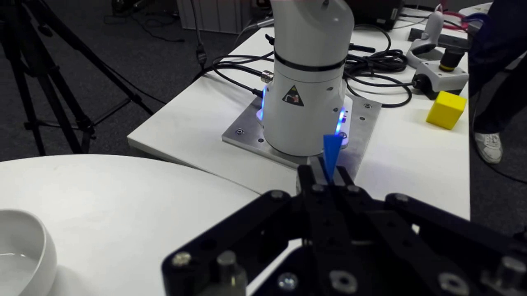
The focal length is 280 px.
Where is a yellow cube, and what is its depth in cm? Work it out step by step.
Position in the image: (447, 110)
Edges: (440, 127), (452, 93)
Size in the image = √((452 − 440)² + (127 − 93)²) = 36 px
Actual size ≈ 6.9 cm
Depth = focal length × actual size ÷ size in the image = 280 × 6.9 ÷ 36 = 53.7 cm
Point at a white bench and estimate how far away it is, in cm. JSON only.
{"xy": [193, 119], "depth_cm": 59.0}
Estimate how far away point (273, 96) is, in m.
0.467
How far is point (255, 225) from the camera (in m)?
0.102
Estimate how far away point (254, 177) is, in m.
0.481
